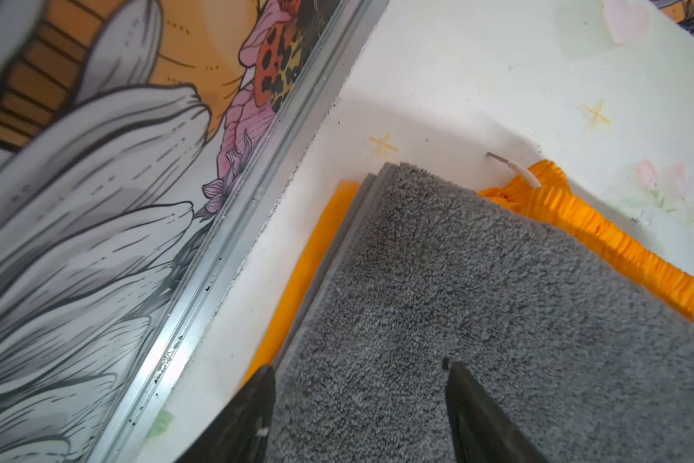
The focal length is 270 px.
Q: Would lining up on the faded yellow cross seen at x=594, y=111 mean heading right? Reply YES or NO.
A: YES
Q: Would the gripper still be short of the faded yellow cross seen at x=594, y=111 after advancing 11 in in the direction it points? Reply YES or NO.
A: NO
